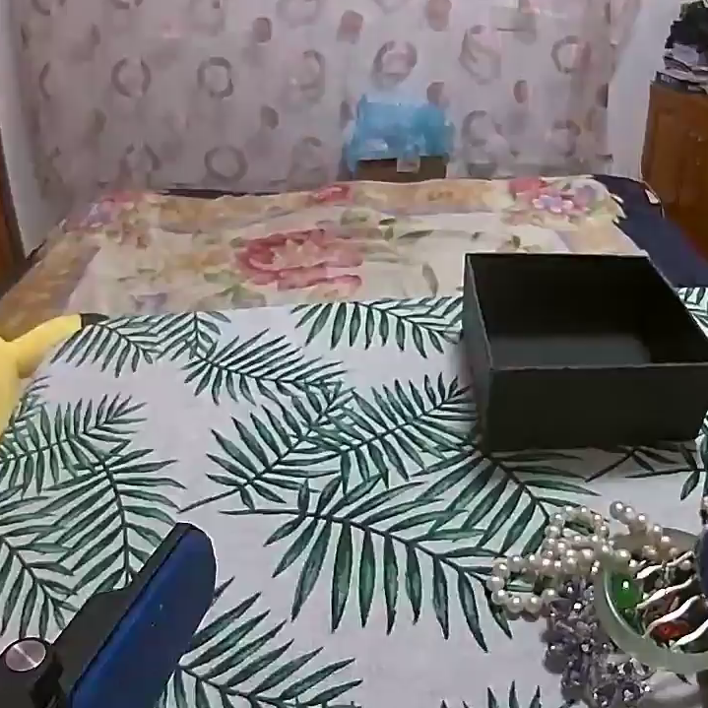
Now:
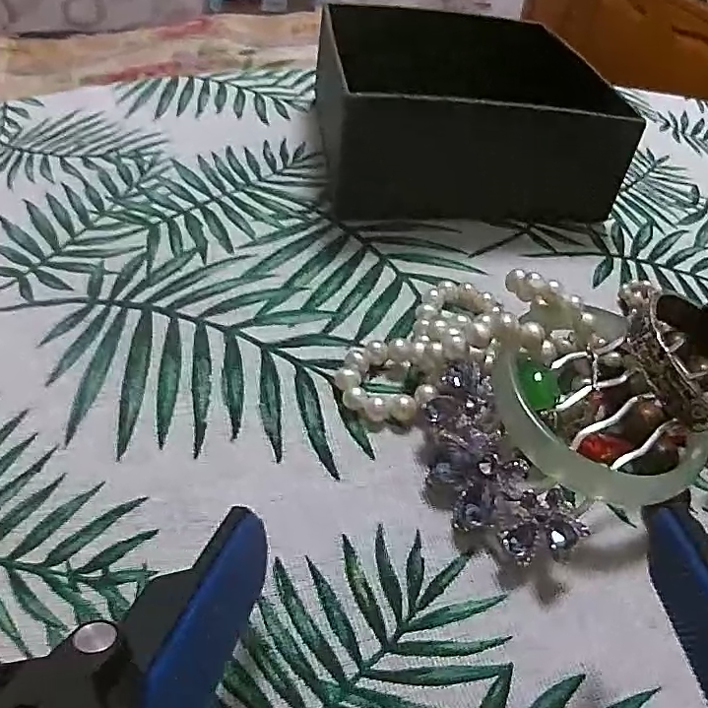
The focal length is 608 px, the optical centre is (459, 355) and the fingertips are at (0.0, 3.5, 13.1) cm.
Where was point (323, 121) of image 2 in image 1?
[471, 358]
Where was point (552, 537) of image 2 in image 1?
[625, 693]
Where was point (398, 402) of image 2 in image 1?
[530, 600]
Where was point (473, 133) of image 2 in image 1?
[587, 388]
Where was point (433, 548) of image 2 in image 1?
[547, 698]
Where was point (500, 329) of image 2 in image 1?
[601, 555]
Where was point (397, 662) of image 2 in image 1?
out of view
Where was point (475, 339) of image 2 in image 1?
[583, 561]
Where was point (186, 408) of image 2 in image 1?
[380, 599]
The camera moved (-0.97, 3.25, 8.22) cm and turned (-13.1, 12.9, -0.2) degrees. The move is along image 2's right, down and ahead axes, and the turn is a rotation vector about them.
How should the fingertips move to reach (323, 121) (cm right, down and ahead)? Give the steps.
In image 1: (471, 358)
Lens distortion: too large to triangulate
Estimated depth ≈ 26.6 cm
Right of the camera ≈ -6.4 cm
Down from the camera ≈ -11.0 cm
From the fingertips = (right, down, depth) − fingertips = (-6.4, -11.0, 26.6) − (0.0, 3.5, 13.1) = (-6.4, -14.5, 13.5) cm
Is that point where the fingertips would close? no
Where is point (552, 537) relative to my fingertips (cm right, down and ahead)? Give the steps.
In image 1: (625, 693)
Lens distortion: too large to triangulate
Estimated depth ≈ 14.4 cm
Right of the camera ≈ 2.3 cm
Down from the camera ≈ 4.5 cm
From the fingertips = (right, down, depth) − fingertips = (2.3, 4.5, 14.4) − (0.0, 3.5, 13.1) = (2.3, 1.0, 1.3) cm
Is that point where the fingertips would close? maybe
